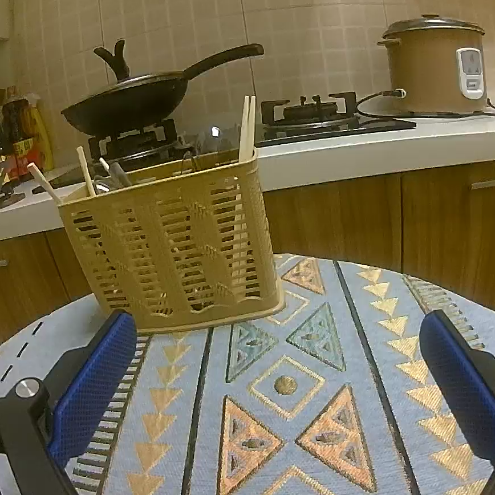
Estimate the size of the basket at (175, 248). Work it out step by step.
Actual size ~ 16.3 cm
Edges: (154, 166), (187, 330)
Apparent size = sqrt((187 - 154)**2 + (330 - 166)**2) = 167 px
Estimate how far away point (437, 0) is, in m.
0.947
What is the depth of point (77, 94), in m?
0.947
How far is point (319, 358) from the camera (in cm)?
25.9
